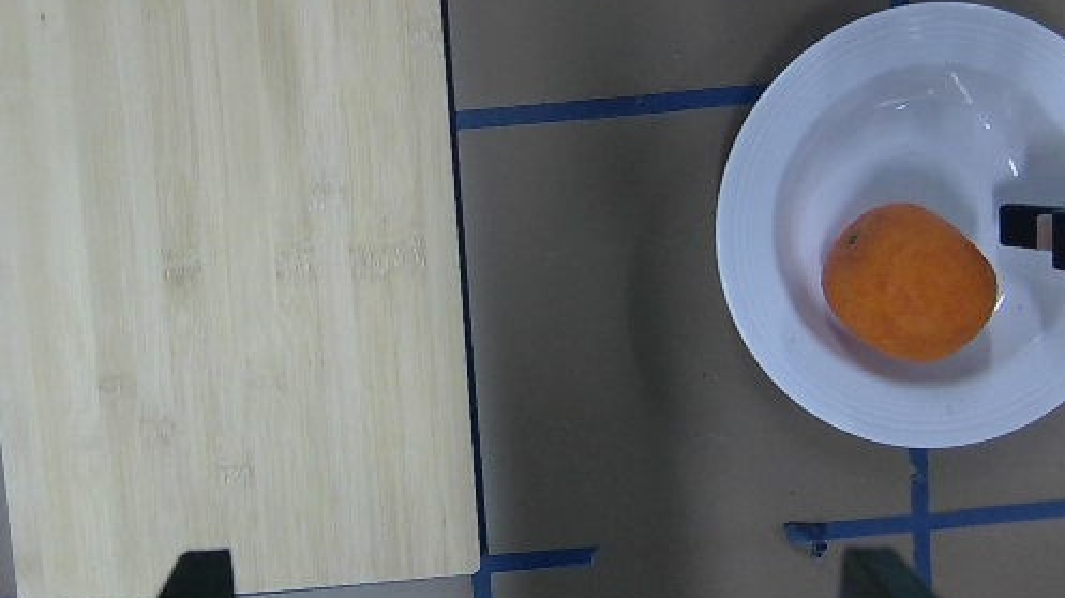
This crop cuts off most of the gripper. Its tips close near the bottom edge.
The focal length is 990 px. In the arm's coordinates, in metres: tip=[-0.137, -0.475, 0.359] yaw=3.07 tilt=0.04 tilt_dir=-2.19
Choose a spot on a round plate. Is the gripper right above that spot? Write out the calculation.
Round plate: at (956, 108)
Going straight down, the gripper lands at: (462, 277)
Offset right in the picture ≈ 0.256 m
Offset up in the picture ≈ 0.085 m
Picture right, in the arm's axes = (cos(yaw), sin(yaw)) = (cos(3.07), sin(3.07)) = (-0.997, 0.072)
Picture up, in the arm's axes = (-sin(yaw), cos(yaw)) = (-0.072, -0.997)
Move = offset right × picture right + offset up × picture up = 0.256 × (-0.997, 0.072) + 0.085 × (-0.072, -0.997) = (-0.261, -0.066) m
Goal = tip + move = (-0.137, -0.475) + (-0.261, -0.066) = (-0.398, -0.541) m
Distance to move = √((-0.261)² + (-0.066)²) = 0.269 m
Lined up (within 0.02 m)? 0.269 ≥ 0.02, so no
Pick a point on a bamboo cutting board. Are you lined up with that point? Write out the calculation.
Bamboo cutting board: at (215, 183)
Going straight down, the gripper lands at: (462, 277)
Offset right in the picture ≈ -0.126 m
Offset up in the picture ≈ 0.051 m
Picture right, in the arm's axes = (cos(yaw), sin(yaw)) = (cos(3.07), sin(3.07)) = (-0.997, 0.072)
Picture up, in the arm's axes = (-sin(yaw), cos(yaw)) = (-0.072, -0.997)
Move = offset right × picture right + offset up × picture up = -0.126 × (-0.997, 0.072) + 0.051 × (-0.072, -0.997) = (0.122, -0.060) m
Goal = tip + move = (-0.137, -0.475) + (0.122, -0.060) = (-0.015, -0.535) m
Distance to move = √(0.122² + (-0.060)²) = 0.136 m
Lined up (within 0.02 m)? 0.136 ≥ 0.02, so no
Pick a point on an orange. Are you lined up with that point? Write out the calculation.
Orange: at (909, 283)
Going straight down, the gripper lands at: (462, 277)
Offset right in the picture ≈ 0.209 m
Offset up in the picture ≈ 0.002 m
Picture right, in the arm's axes = (cos(yaw), sin(yaw)) = (cos(3.07), sin(3.07)) = (-0.997, 0.072)
Picture up, in the arm's axes = (-sin(yaw), cos(yaw)) = (-0.072, -0.997)
Move = offset right × picture right + offset up × picture up = 0.209 × (-0.997, 0.072) + 0.002 × (-0.072, -0.997) = (-0.209, 0.013) m
Goal = tip + move = (-0.137, -0.475) + (-0.209, 0.013) = (-0.346, -0.462) m
Distance to move = √((-0.209)² + 0.013²) = 0.209 m
Lined up (within 0.02 m)? 0.209 ≥ 0.02, so no
